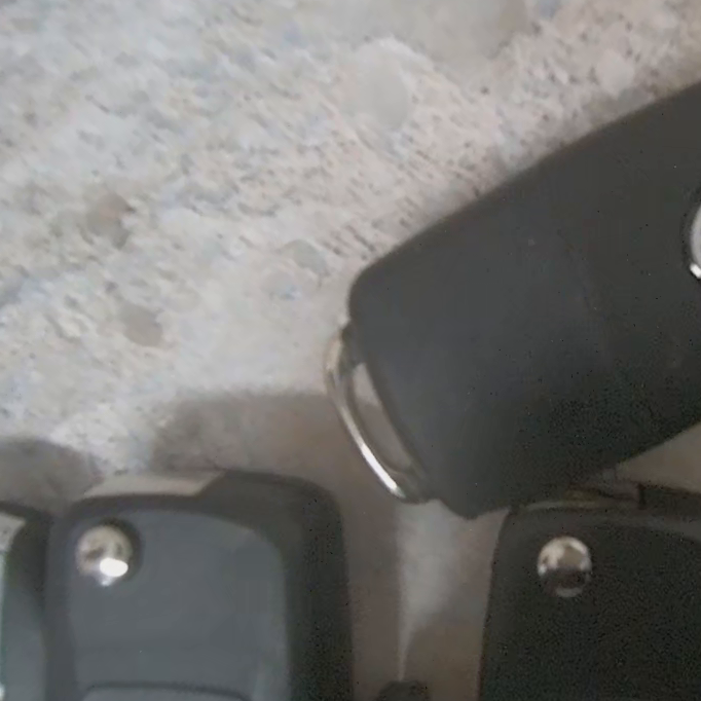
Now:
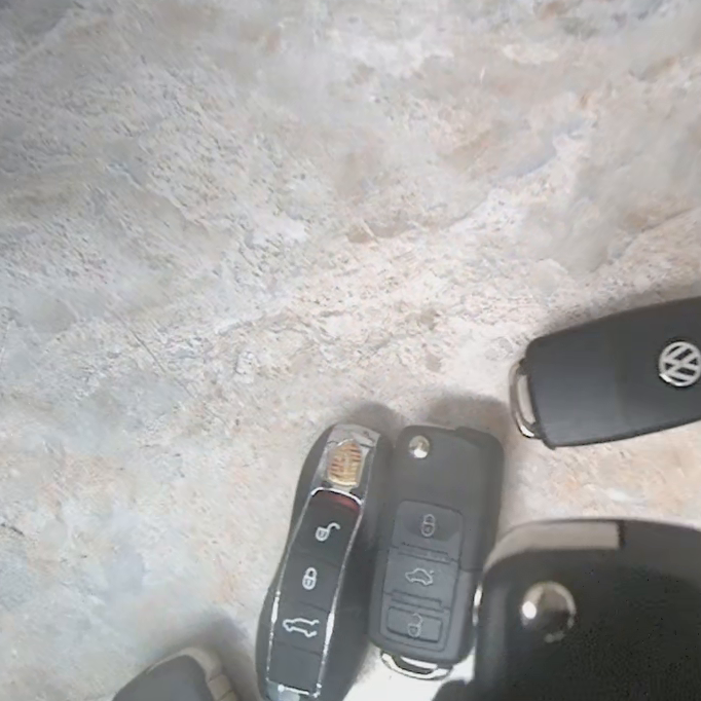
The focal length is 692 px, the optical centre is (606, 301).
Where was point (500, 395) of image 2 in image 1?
[315, 381]
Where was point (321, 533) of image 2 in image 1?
out of view
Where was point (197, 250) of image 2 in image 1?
out of view
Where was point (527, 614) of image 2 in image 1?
moved
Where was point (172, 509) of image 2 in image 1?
out of view
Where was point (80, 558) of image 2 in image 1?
out of view
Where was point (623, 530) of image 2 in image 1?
moved
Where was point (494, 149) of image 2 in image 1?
out of view
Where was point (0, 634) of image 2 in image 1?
out of view
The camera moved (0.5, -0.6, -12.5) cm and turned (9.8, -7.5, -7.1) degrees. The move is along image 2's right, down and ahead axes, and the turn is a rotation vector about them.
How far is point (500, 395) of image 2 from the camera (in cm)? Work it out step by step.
Match in image 1: (315, 381)
Lens distortion: small
Without the rotation = (315, 381) rotated by (-9.8, 7.5, 7.1) degrees = (395, 467)
Shift in x = 395 - 500 = -105 px
Pixels from centre = 395 - 606 = -211 px
Depth = (focal length * move right - pixels from centre * move ahead) / shift = (692 * 0.5 - (-211) * (-12.5)) / (-105) = (346 - 2637.5) / (-105) = -2291.5 / (-105) = 21.8 cm
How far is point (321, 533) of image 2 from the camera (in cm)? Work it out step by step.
Match in image 1: out of view, so can't triangulate
Depth ~ 20.8 cm
